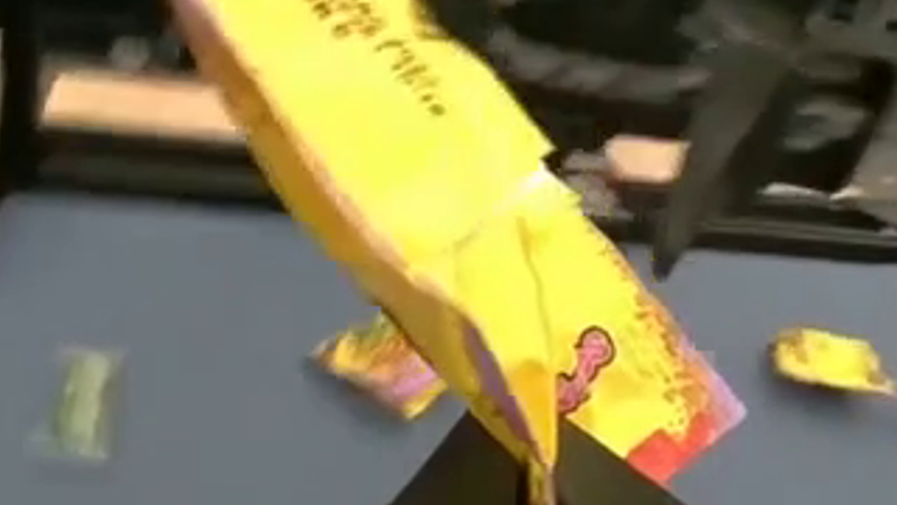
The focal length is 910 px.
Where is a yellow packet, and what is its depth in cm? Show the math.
Position in the image: (833, 360)
Edges: (771, 348), (884, 371)
Span in the image = sqrt((884 - 771)^2 + (371 - 348)^2) = 115 px
Physical span ≈ 7.5 cm
Distance = focal length * physical span / span in the image = 910 * 7.5 / 115 = 59.3 cm
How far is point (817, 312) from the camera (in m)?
0.669
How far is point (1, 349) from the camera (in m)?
0.472
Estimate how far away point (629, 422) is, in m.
0.121
